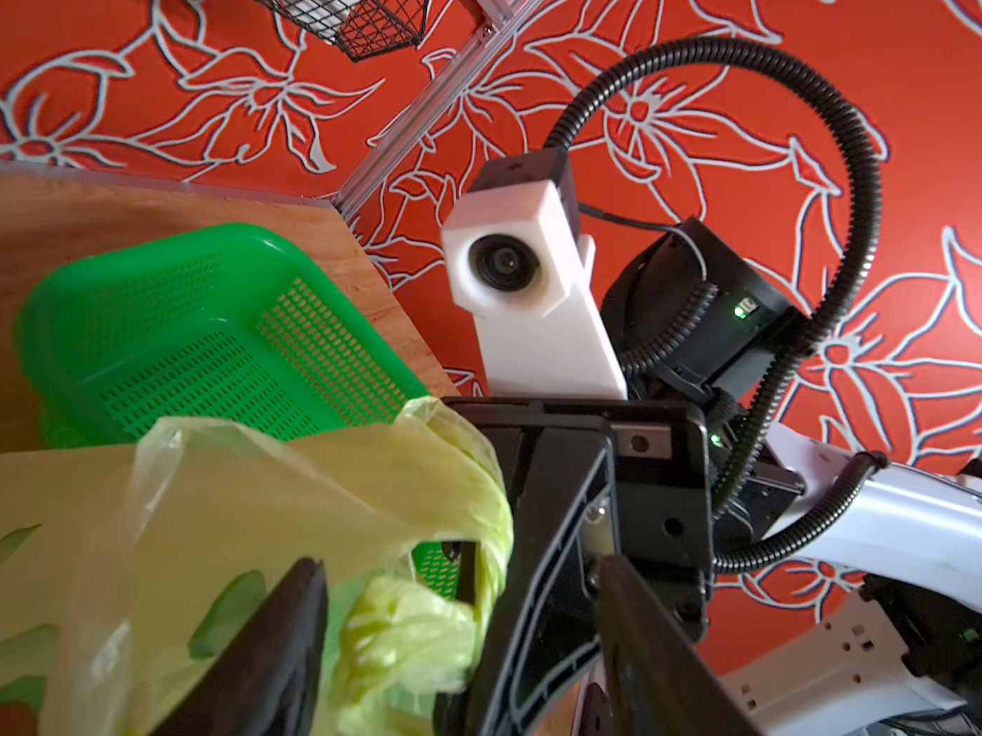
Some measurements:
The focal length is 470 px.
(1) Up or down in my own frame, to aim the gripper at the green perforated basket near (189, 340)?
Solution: In the gripper's frame, the vertical direction toward the green perforated basket near (189, 340) is down.
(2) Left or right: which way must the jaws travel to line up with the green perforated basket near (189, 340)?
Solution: In this image, the green perforated basket near (189, 340) sits on the gripper's left.
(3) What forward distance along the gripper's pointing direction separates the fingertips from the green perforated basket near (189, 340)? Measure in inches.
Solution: The along-axis distance from the fingertips to the green perforated basket near (189, 340) works out to 12.2 inches.
